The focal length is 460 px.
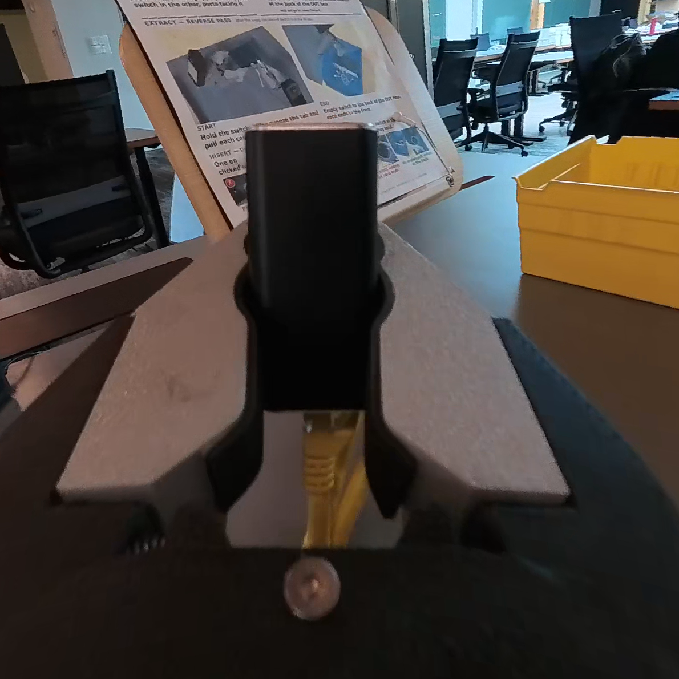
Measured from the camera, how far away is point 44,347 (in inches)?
17.29

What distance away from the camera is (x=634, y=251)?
400mm

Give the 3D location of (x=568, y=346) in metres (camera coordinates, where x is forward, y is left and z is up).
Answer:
(0.372, -0.176, -0.002)

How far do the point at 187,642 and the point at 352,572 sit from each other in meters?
0.018

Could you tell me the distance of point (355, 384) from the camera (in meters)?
0.107

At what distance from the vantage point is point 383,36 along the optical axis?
1.560ft

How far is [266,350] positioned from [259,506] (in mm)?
195

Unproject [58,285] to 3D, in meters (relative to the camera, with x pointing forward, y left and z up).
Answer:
(0.556, 0.355, 0.070)

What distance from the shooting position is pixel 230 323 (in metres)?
0.091

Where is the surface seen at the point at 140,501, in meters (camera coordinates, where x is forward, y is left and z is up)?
(0.065, 0.027, -0.021)

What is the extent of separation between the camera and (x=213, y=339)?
88 mm

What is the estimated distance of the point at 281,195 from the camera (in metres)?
0.088

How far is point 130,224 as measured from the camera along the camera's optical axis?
180.6cm

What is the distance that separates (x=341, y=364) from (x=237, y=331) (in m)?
0.026

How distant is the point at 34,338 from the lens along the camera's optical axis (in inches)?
17.71

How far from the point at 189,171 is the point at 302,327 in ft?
0.879
